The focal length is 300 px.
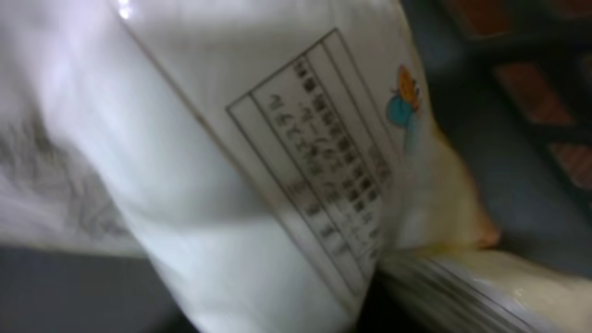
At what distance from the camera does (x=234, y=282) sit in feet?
0.22
